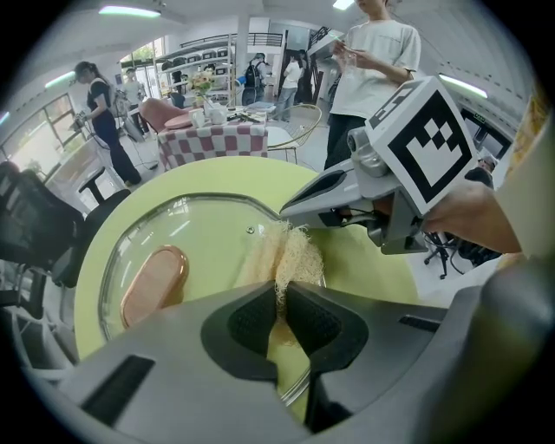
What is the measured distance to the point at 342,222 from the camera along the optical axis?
0.417 feet

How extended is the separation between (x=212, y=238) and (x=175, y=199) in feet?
0.33

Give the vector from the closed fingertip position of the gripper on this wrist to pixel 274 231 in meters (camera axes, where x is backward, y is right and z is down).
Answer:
(-0.019, -0.011, -0.040)

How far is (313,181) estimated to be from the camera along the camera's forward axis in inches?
6.89

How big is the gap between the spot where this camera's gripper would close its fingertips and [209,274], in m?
0.09

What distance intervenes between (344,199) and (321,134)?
3.09 m

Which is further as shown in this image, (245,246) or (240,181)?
(240,181)

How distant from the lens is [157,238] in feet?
0.49

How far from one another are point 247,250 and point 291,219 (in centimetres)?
6.8

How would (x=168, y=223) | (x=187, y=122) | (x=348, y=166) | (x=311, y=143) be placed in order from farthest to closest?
(x=311, y=143), (x=187, y=122), (x=168, y=223), (x=348, y=166)

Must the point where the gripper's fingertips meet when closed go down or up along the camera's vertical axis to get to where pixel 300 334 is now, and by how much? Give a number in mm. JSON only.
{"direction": "down", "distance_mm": 41}

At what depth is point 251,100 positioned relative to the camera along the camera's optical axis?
2.15m

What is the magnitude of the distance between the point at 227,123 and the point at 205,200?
0.64 metres

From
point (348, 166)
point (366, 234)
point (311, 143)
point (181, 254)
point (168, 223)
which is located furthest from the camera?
point (311, 143)

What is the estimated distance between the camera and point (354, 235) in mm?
198

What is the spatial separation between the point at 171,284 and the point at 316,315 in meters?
0.10

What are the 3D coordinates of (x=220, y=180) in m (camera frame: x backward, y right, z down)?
(-0.230, -0.106, -0.070)

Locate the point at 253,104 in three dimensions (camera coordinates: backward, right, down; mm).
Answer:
(-872, -194, -940)

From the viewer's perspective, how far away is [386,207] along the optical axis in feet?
0.30

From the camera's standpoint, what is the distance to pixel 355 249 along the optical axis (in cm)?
18.4

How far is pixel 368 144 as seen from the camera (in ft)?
0.31

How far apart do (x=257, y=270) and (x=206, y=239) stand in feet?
0.30

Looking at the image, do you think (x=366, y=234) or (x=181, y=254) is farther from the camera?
(x=366, y=234)

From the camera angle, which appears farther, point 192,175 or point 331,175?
point 192,175

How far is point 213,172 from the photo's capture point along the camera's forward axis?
0.24 meters

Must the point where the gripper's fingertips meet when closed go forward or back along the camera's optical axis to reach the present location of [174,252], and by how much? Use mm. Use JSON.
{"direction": "back", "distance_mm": 30}

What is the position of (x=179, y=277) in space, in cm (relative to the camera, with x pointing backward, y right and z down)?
(-7.4, -6.7, 4.1)
